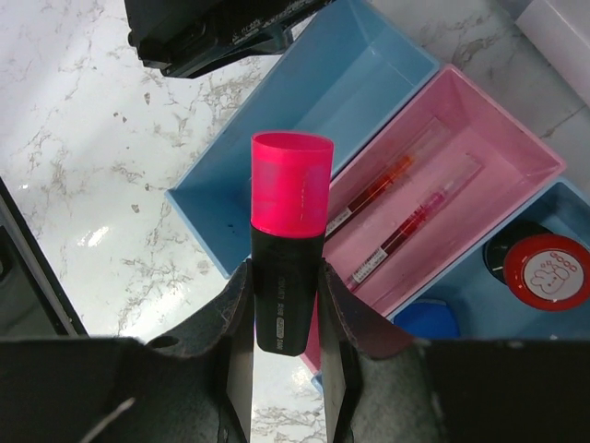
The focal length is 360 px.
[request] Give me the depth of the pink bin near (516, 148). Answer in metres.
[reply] 0.198 m
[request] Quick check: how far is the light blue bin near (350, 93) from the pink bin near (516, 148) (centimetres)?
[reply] 11.7 cm
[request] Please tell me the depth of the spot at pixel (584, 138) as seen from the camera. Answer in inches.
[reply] 8.6 in
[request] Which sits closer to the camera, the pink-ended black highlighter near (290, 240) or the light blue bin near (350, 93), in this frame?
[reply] the pink-ended black highlighter
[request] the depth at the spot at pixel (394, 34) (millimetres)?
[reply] 192 mm
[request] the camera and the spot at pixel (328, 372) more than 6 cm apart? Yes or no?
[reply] yes
